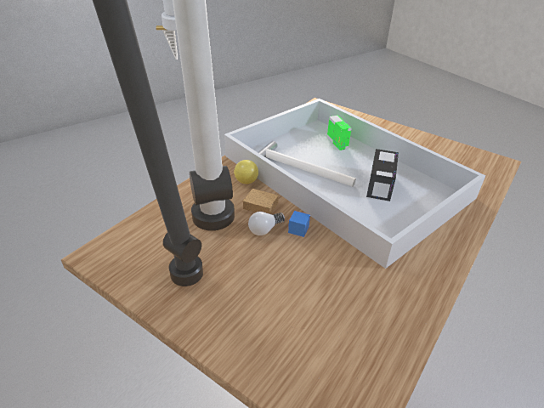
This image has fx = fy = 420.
Prompt: Compute the depth of the box located at 382,175 in camera coordinates.
[A] 1070 millimeters
[B] 549 millimeters
[C] 2086 millimeters
[D] 4067 millimeters
Response: A

Prompt: Depth reading at the hammer located at 305,165?
[A] 1199 millimeters
[B] 1800 millimeters
Response: A

Prompt: For point 527,222 and the ball located at 246,172, how much farther from the camera is the first?
[A] 1404 millimeters
[B] 347 millimeters
[C] 698 millimeters
Response: A

Prompt: Please report the distance between the lens and point 146,161.
[A] 444 millimeters
[B] 291 millimeters
[C] 678 millimeters
Response: C

